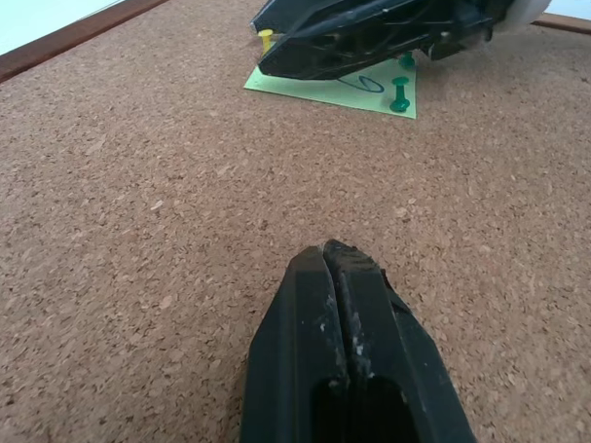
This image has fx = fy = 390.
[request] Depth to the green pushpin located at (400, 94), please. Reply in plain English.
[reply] Seen from the camera, the green pushpin located at (400, 94) lies at a depth of 165 mm.
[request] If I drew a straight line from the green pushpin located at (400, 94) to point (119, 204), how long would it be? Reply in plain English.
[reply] The direct distance between the green pushpin located at (400, 94) and point (119, 204) works out to 121 mm.
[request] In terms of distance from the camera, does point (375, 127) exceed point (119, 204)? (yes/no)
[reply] yes
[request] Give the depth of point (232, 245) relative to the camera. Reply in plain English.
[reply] The z-distance from the camera to point (232, 245) is 113 mm.
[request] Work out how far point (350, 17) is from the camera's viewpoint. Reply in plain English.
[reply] In this image, the depth of point (350, 17) is roughly 147 mm.
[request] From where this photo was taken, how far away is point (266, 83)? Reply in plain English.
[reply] The estimated depth of point (266, 83) from the camera is 177 mm.
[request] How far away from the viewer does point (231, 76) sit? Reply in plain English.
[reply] The distance from the camera to point (231, 76) comes out to 180 mm.
